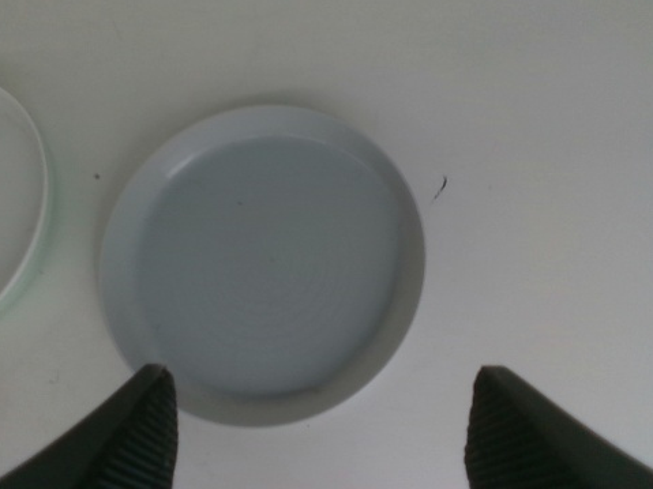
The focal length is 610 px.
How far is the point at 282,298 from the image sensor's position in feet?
1.12

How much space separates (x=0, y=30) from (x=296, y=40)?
212 millimetres

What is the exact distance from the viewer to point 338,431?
1.049 feet

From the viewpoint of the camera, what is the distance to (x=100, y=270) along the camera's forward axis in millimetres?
341

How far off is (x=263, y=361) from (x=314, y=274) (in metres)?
0.06

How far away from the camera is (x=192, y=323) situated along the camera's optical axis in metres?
0.34

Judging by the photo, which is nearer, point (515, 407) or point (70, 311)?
point (515, 407)

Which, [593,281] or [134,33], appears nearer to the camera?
[593,281]

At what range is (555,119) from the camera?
356 mm

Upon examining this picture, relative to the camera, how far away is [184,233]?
0.36 m

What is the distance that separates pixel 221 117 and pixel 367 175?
0.09m

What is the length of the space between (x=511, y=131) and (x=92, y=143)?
0.837ft

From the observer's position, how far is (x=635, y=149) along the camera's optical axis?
34.6 centimetres

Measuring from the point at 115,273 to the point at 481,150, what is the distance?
0.721ft

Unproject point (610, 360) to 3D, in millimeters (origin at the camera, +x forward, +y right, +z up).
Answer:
(316, 139, -57)

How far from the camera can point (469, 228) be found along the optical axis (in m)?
0.34

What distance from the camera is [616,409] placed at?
31.0 cm

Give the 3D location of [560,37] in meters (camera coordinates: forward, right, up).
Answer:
(0.371, 0.135, 0.120)

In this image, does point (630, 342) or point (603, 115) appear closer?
point (630, 342)

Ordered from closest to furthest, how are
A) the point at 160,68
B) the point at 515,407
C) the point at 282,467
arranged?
the point at 515,407
the point at 282,467
the point at 160,68

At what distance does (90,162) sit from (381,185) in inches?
7.21

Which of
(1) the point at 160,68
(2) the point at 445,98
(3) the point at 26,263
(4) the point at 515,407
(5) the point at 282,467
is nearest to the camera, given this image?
(4) the point at 515,407

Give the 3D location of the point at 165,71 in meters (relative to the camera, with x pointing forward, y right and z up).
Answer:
(0.394, -0.104, 0.112)
